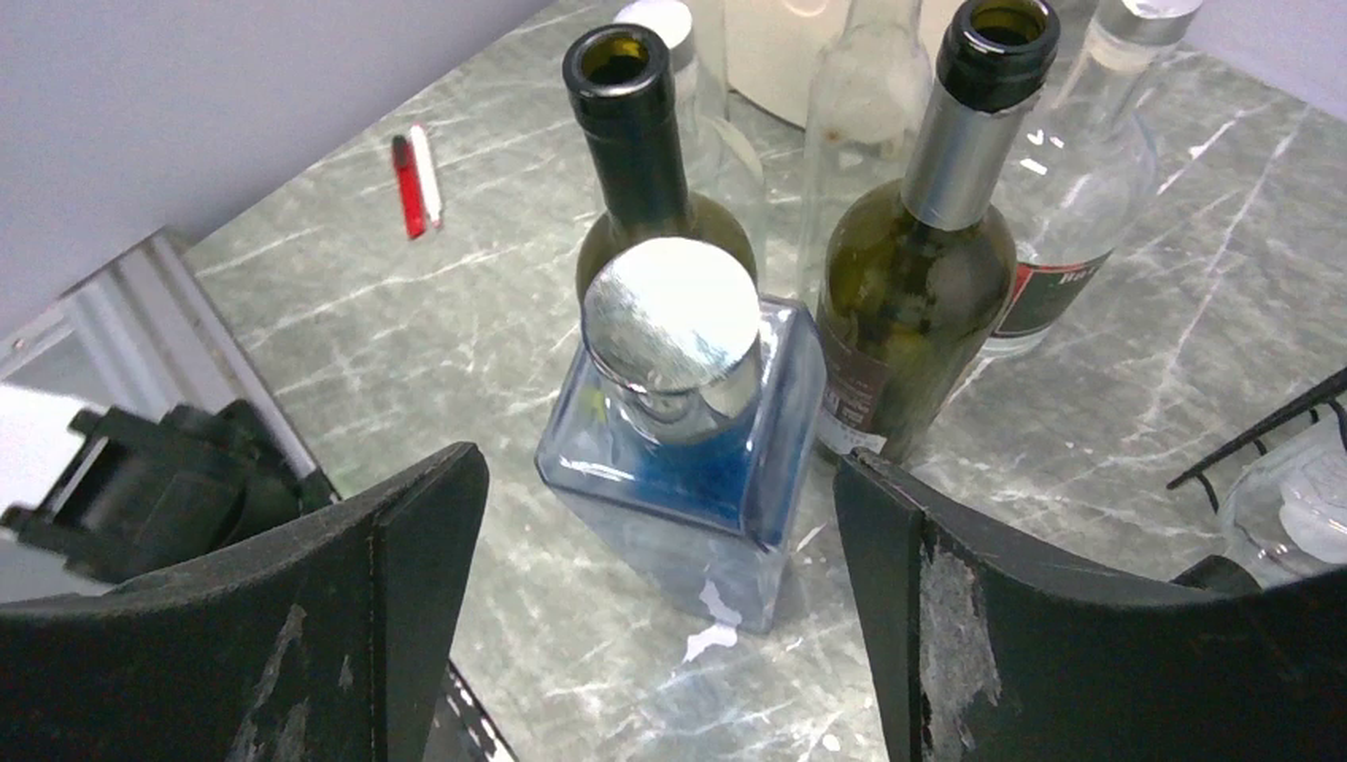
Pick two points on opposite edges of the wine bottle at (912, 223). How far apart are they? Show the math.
True span ~ 6.1 cm
Opposite edges: (847, 211), (1013, 242)
Span in pixels = sqrt((1013 - 847)**2 + (242 - 211)**2) = 169 px
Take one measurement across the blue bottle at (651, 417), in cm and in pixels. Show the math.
True span ~ 6.3 cm
Opposite edges: (559, 394), (807, 456)
Span in pixels = sqrt((807 - 559)**2 + (456 - 394)**2) = 256 px
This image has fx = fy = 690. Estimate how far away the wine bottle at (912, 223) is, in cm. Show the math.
Depth = focal length * true span / span in pixels = 690 * 6.1 / 169 = 24.9 cm
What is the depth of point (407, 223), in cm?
54.0
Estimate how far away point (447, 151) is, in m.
0.571
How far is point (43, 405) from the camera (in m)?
0.299
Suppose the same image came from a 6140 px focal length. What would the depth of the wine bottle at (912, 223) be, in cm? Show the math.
Depth = focal length * true span / span in pixels = 6140 * 6.1 / 169 = 221.6 cm
